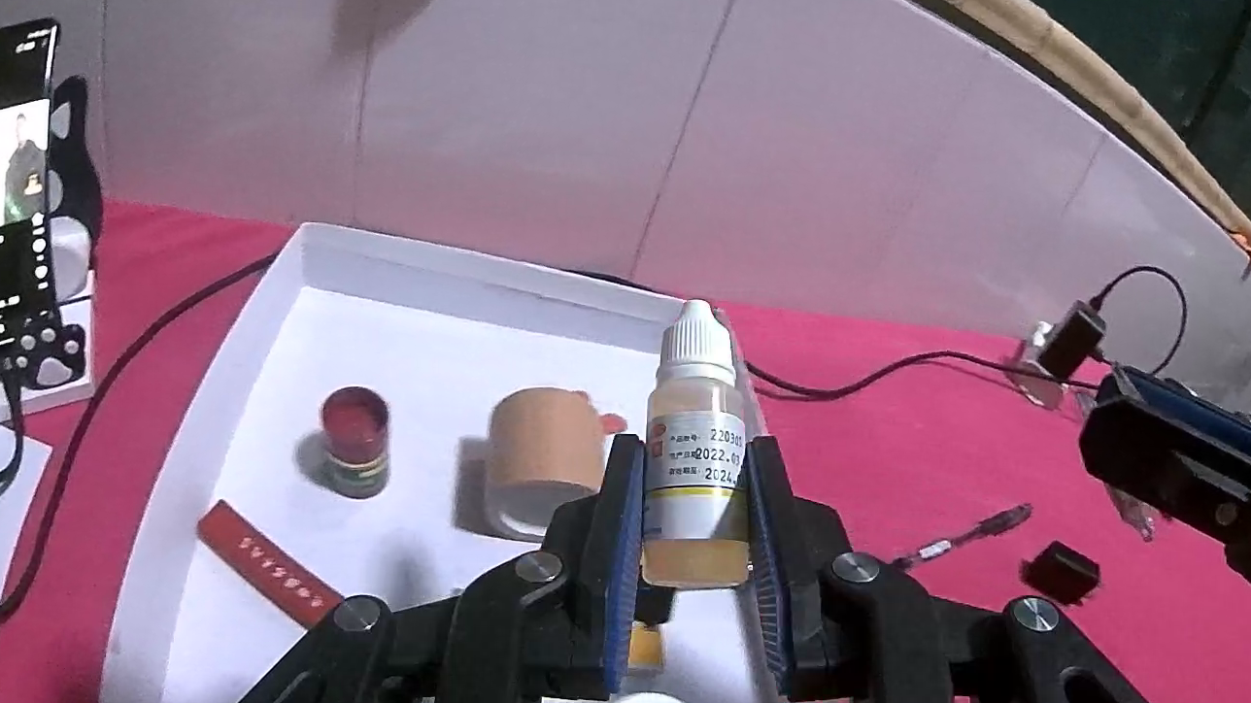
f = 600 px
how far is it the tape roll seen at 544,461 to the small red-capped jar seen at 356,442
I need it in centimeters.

7.3

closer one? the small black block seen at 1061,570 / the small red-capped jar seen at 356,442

small red-capped jar

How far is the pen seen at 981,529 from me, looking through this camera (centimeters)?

33.1

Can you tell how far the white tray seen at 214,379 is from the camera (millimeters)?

187

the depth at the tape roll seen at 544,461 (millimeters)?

216

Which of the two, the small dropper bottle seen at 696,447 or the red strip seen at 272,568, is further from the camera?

red strip

